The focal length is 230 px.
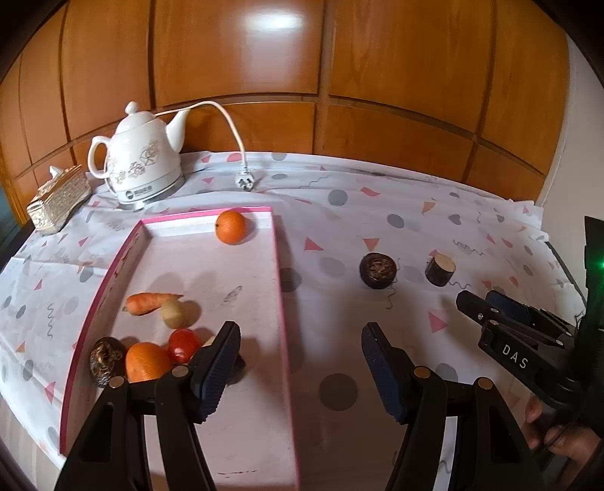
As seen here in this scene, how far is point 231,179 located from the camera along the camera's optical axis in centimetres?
40.1

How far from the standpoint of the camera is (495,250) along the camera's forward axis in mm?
313

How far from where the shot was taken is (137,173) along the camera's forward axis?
11.80 inches

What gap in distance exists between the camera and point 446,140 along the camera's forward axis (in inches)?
15.73

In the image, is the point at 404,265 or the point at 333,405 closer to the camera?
the point at 333,405

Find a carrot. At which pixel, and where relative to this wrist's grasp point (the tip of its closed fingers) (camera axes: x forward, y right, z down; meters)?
[149,303], offset (0.051, -0.140, 0.003)

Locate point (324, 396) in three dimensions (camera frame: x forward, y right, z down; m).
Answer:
(0.151, 0.018, 0.099)

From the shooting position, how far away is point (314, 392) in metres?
0.153

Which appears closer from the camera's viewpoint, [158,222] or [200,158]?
[158,222]

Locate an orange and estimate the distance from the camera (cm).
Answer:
(230, 227), 24.4 cm

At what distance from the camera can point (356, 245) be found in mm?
288

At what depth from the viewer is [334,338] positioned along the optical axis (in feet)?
0.619

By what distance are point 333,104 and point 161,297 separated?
0.448 m

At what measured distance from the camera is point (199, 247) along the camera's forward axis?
25.9 cm

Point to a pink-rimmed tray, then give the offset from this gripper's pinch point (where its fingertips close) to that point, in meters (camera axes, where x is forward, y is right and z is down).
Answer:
(255, 288), offset (0.089, -0.043, -0.010)

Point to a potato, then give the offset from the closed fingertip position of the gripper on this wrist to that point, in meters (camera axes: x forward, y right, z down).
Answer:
(174,312), offset (0.037, -0.103, 0.006)

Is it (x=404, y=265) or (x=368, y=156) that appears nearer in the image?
(x=404, y=265)

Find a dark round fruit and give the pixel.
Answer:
(106, 361)

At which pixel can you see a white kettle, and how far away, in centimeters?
(140, 162), 29.2 centimeters

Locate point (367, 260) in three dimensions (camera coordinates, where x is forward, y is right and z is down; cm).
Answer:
(23.8, 7.1, -0.3)

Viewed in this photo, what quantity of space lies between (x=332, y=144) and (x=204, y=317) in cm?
42.0

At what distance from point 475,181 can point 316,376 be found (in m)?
0.610

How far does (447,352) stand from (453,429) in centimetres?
7.9
